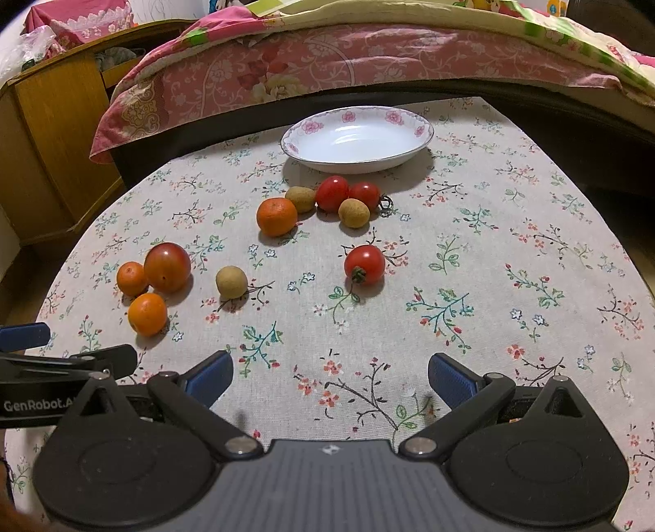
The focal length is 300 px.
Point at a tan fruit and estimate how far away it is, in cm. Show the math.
Location: (232, 282)
Edges: (228, 265), (235, 299)
Span in pixels = √((235 − 228)² + (299 − 265)²) = 35 px
True span ≈ 2.6 cm
Distance from the camera = focal length × true span / span in pixels = 300 × 2.6 / 35 = 22.3 cm
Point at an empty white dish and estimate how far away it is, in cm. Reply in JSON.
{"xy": [409, 153], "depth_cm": 27.7}
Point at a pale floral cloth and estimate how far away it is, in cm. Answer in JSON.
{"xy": [450, 310], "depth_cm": 19.6}
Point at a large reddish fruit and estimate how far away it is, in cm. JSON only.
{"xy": [168, 266], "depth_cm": 22.0}
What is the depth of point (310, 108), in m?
0.413
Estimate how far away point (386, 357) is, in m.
0.181
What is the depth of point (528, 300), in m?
0.188
